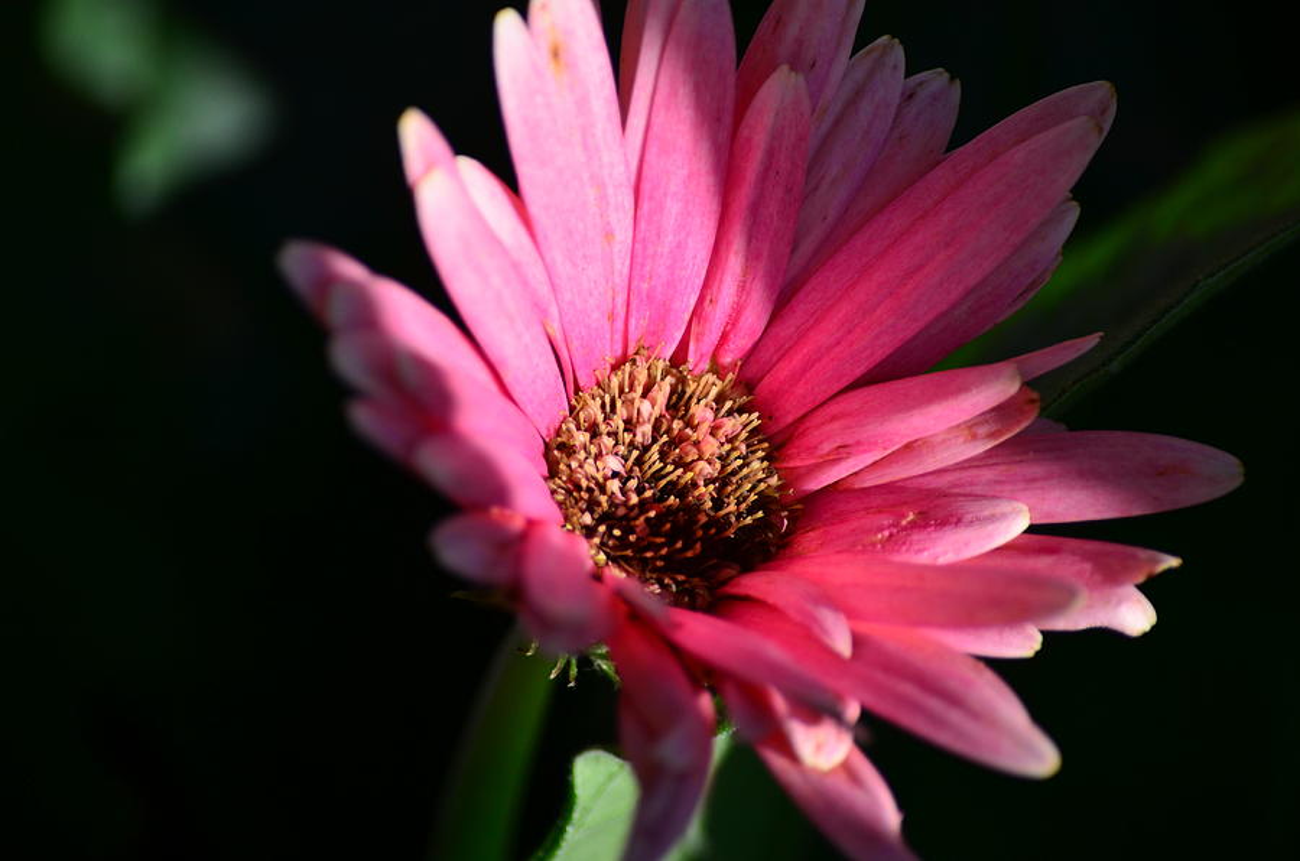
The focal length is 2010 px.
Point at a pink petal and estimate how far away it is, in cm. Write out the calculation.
Position in the image: (932, 205)
Edges: (747, 367), (1111, 98)
Apparent size = sqrt((1111 - 747)^2 + (367 - 98)^2) = 453 px
True size: about 3.4 cm
Depth = focal length * true size / apparent size = 2010 * 3.4 / 453 = 15.1 cm
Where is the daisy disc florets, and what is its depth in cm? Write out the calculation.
Position in the image: (668, 477)
Edges: (592, 387), (746, 569)
Apparent size = sqrt((746 - 592)^2 + (569 - 387)^2) = 238 px
True size: about 2.0 cm
Depth = focal length * true size / apparent size = 2010 * 2.0 / 238 = 16.9 cm
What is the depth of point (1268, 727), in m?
0.195
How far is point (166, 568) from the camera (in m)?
0.190
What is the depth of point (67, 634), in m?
0.185
